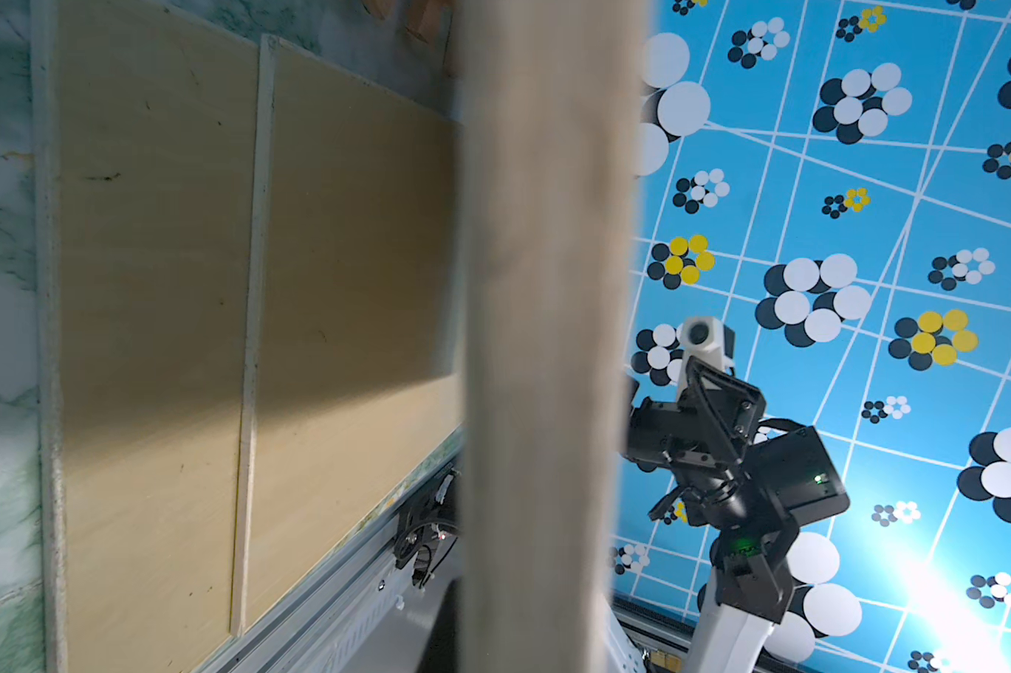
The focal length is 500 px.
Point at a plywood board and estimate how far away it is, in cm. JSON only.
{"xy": [145, 82], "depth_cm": 18.2}
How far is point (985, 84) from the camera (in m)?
0.660
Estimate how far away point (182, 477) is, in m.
0.237
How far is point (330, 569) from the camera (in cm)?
41.0
